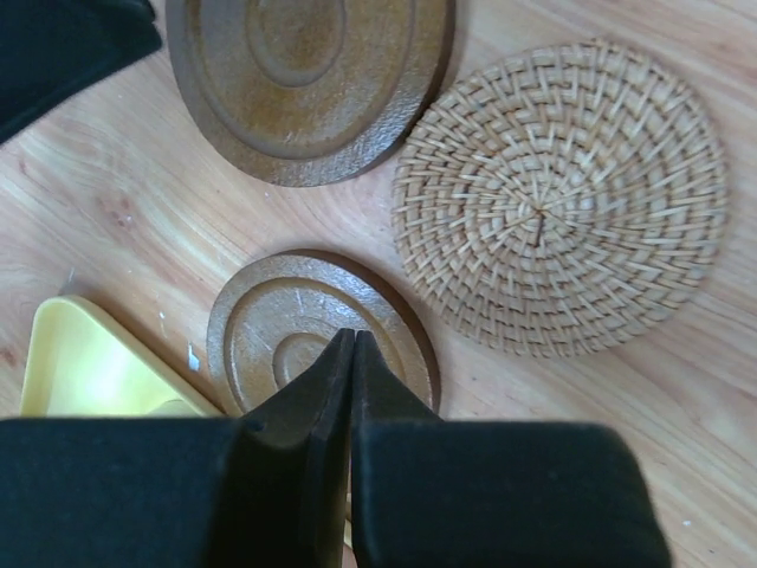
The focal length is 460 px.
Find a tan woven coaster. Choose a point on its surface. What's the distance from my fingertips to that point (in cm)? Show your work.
Where the fingertips would meet: pixel (355, 341), depth ≈ 14.9 cm
Tan woven coaster: pixel (561, 195), depth ≈ 14.4 cm
Forward = object depth − fingertip depth = 14.4 − 14.9 = -0.5 cm
Right of the fingertips ≈ 6.5 cm
Down from the fingertips ≈ -4.6 cm
Total distance = √(forward² + right² + down²) = √((-0.5)² + 6.5² + (-4.6)²) = 8.0 cm
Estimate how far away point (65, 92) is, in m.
0.117
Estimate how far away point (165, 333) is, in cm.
24.0
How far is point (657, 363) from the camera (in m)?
0.147
